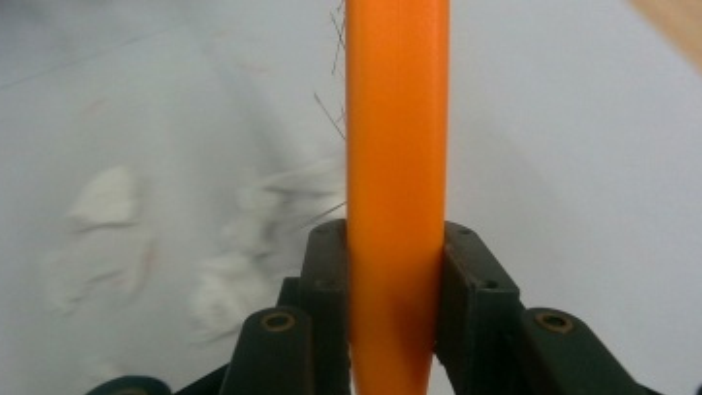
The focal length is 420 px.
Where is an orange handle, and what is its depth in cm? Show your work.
Location: (396, 146)
Edges: (346, 232), (443, 232)
Size in pixels = 443 - 346 = 97 px
True size ≈ 2.1 cm
Depth = focal length · true size / size in pixels = 420 · 2.1 / 97 = 9.1 cm
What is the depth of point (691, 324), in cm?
23.3
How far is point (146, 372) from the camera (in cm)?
20.7
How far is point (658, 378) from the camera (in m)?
0.221
